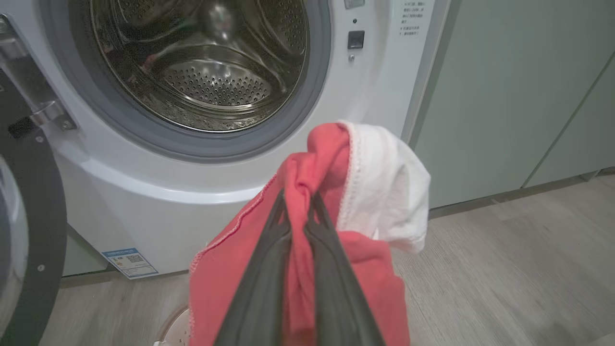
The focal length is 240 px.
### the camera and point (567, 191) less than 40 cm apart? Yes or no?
no

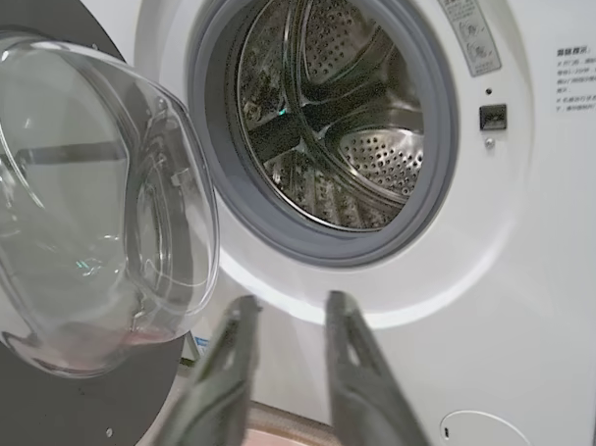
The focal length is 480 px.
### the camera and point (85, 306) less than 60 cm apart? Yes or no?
yes

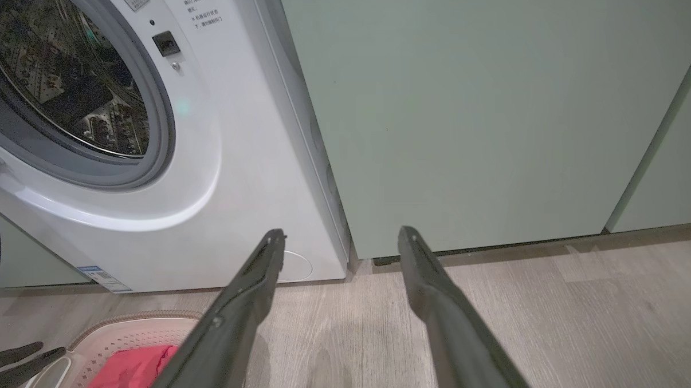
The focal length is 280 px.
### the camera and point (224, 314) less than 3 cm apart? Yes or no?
no

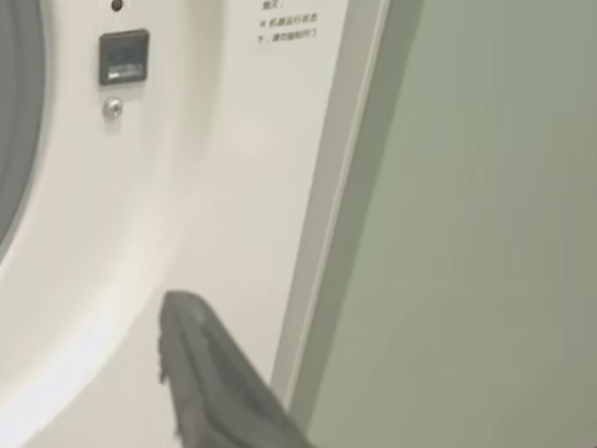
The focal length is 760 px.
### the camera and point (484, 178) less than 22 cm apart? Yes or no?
no

